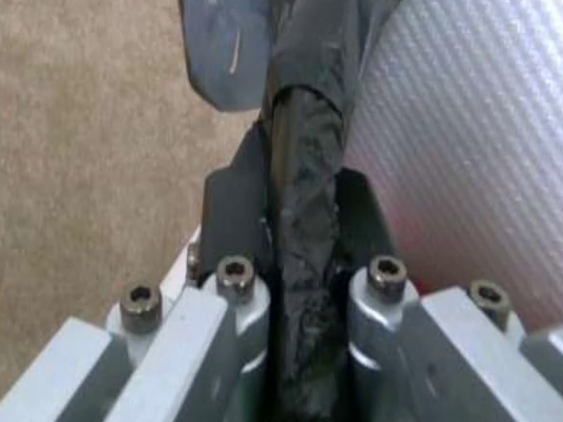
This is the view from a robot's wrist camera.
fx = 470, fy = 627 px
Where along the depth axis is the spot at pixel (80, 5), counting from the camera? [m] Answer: 0.615 m
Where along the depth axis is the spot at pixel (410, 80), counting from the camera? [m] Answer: 0.148 m
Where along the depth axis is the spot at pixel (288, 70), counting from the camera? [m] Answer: 0.104 m
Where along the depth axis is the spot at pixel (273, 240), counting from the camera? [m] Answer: 0.100 m
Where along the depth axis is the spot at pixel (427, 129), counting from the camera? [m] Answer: 0.154 m
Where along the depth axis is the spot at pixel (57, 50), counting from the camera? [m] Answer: 0.575 m
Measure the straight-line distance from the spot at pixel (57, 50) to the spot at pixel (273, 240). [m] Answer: 0.579 m
